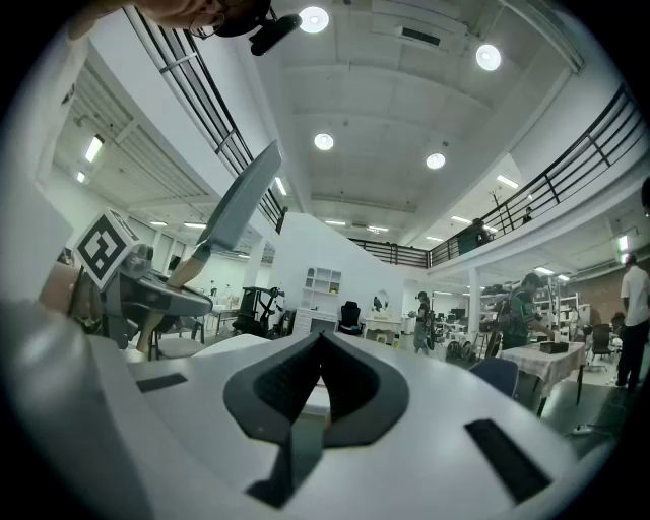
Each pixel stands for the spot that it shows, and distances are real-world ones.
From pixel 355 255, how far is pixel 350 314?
1660mm

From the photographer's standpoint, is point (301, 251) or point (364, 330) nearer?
point (364, 330)

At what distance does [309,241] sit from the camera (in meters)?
4.523

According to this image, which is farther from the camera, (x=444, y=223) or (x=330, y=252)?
(x=444, y=223)

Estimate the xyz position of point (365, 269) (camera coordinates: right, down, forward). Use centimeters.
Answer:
(112.2, 34.9, 429.0)

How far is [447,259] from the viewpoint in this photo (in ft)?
14.953

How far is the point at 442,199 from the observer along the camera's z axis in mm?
4614

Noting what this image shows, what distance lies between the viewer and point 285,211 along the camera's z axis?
16.528 ft

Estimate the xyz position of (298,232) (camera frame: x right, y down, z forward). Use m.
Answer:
(-0.849, -0.779, 4.622)

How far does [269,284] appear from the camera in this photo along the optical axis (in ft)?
13.551

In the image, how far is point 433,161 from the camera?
3158mm

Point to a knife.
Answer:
[245,203]

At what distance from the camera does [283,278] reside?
4.192 meters

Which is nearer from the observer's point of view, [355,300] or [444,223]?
[355,300]

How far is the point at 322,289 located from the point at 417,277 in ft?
12.899

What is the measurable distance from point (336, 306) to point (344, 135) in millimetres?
5135

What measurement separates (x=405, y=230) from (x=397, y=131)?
5241mm

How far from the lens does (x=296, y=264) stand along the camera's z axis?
4.313m
